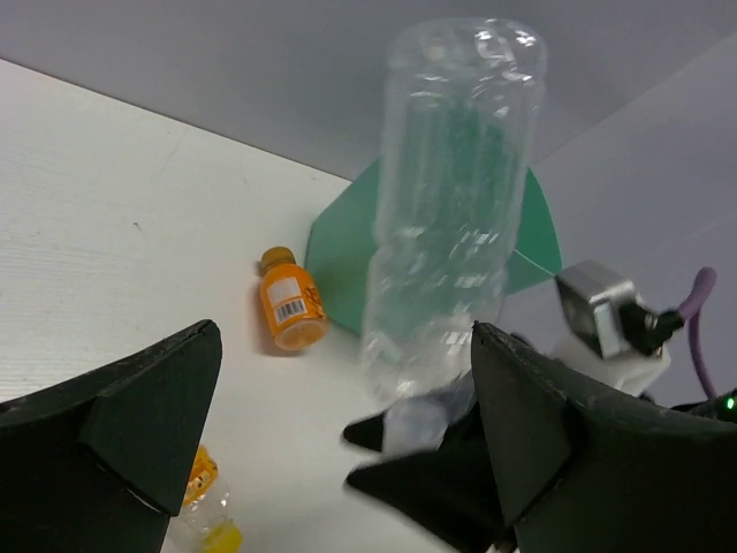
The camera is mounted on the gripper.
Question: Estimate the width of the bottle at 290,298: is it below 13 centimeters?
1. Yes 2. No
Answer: 1

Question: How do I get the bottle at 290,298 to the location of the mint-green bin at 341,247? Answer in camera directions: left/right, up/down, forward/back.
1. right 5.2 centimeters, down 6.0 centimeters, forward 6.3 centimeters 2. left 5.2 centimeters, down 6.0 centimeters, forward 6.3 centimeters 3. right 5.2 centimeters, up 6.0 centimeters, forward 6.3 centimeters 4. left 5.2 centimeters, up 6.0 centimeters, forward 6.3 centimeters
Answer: 3

